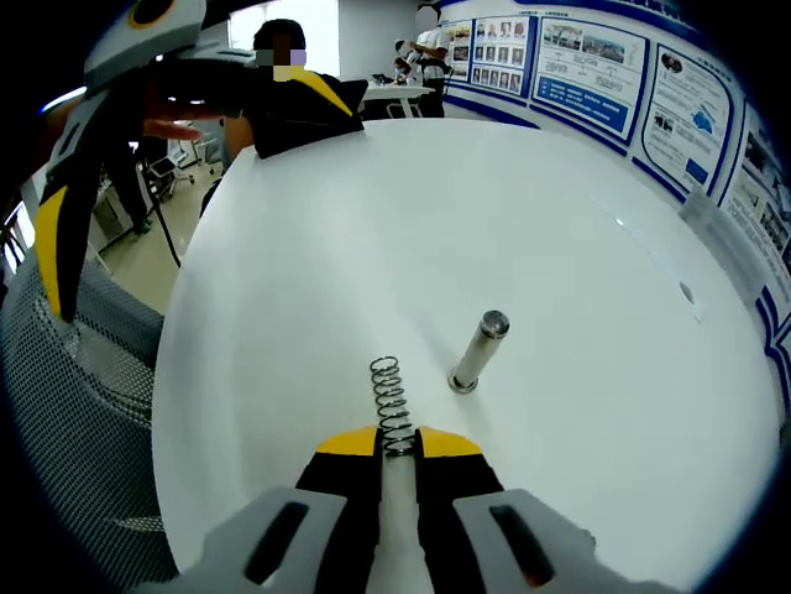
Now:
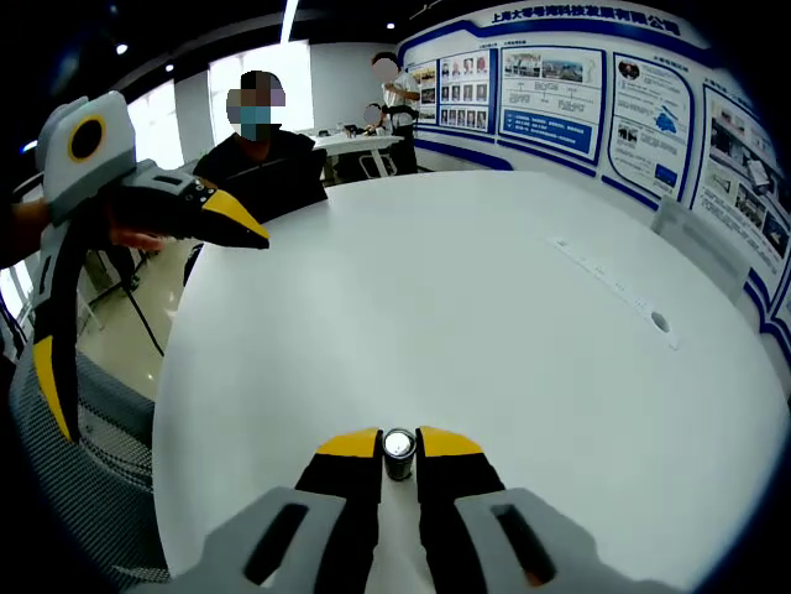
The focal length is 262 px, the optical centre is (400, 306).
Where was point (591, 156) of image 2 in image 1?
[624, 136]
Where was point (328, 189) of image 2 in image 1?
[363, 122]
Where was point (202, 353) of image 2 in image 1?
[221, 264]
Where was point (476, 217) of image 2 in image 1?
[515, 162]
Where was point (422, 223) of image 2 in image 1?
[461, 158]
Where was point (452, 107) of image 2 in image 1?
[486, 66]
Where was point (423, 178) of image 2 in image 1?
[459, 123]
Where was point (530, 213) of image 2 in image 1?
[567, 169]
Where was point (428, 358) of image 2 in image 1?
[477, 274]
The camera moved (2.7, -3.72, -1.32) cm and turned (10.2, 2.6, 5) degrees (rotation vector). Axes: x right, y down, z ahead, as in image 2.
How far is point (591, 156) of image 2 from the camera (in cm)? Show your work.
In image 1: (624, 136)
Lens distortion: too large to triangulate
Depth by eye: about 139.8 cm
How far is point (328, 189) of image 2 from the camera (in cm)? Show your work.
In image 1: (363, 122)
Lens distortion: too large to triangulate
Depth by eye: about 59.9 cm
